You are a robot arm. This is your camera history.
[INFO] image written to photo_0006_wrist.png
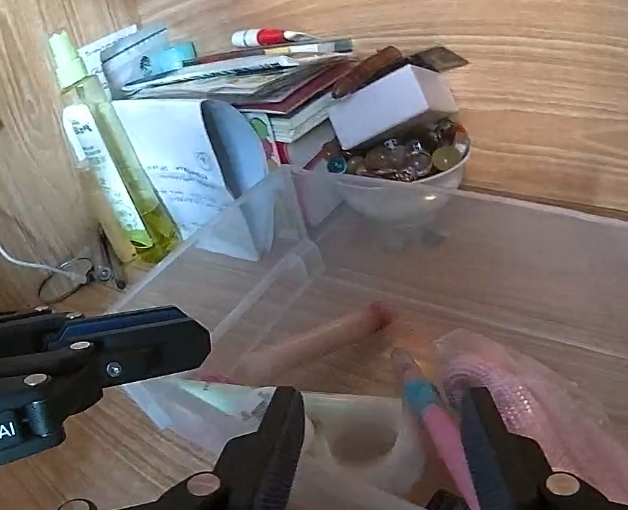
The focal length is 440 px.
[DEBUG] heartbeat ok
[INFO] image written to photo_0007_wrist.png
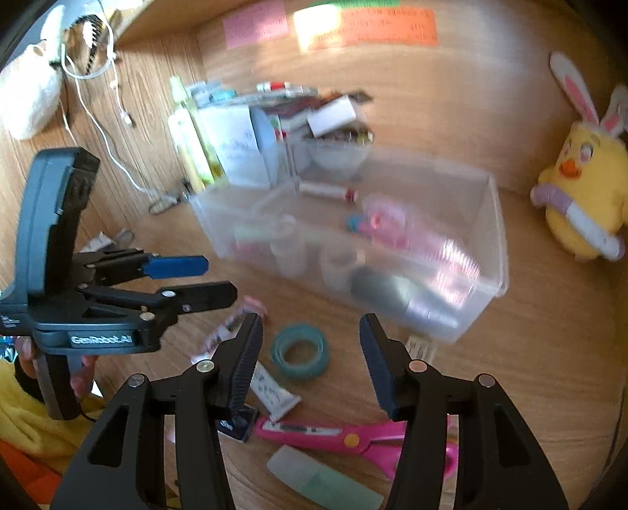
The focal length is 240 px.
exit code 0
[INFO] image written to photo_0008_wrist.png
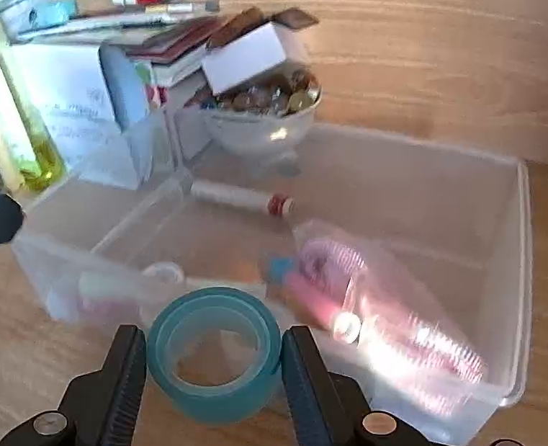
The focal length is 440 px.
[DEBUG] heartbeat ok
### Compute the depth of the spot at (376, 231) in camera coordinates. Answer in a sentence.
The z-distance from the camera to the spot at (376, 231) is 11.9in.

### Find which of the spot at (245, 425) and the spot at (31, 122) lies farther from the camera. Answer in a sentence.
Of the spot at (245, 425) and the spot at (31, 122), the one farther from the camera is the spot at (31, 122).

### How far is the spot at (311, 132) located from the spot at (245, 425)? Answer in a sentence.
The Euclidean distance from the spot at (311, 132) to the spot at (245, 425) measures 7.0in.

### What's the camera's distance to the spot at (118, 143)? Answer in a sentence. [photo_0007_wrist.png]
Relative to the camera, the spot at (118, 143) sits at a depth of 11.4in.

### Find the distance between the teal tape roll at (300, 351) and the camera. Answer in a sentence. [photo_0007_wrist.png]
The image puts the teal tape roll at (300, 351) at a depth of 6.7in.

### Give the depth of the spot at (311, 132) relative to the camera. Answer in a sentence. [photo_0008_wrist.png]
From the lens, the spot at (311, 132) is about 11.0in away.

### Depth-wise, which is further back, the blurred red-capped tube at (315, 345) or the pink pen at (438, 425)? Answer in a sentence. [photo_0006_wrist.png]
Seen from the camera, of the blurred red-capped tube at (315, 345) and the pink pen at (438, 425) the further one is the blurred red-capped tube.

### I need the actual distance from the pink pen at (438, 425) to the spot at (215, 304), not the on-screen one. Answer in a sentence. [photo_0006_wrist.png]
The distance of the pink pen at (438, 425) from the spot at (215, 304) is about 5.9in.

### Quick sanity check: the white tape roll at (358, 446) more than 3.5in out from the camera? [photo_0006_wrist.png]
yes

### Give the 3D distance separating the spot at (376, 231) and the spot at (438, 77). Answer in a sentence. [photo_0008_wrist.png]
Between the spot at (376, 231) and the spot at (438, 77), the distance is 6.4in.

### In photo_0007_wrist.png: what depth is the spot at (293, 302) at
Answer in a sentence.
The distance from the camera to the spot at (293, 302) is 8.0in.

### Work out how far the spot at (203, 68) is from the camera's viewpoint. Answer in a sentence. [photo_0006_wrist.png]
The camera is separated from the spot at (203, 68) by 12.5in.

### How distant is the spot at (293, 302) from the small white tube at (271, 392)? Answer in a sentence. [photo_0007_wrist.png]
The distance separating the small white tube at (271, 392) and the spot at (293, 302) is roughly 3.2in.

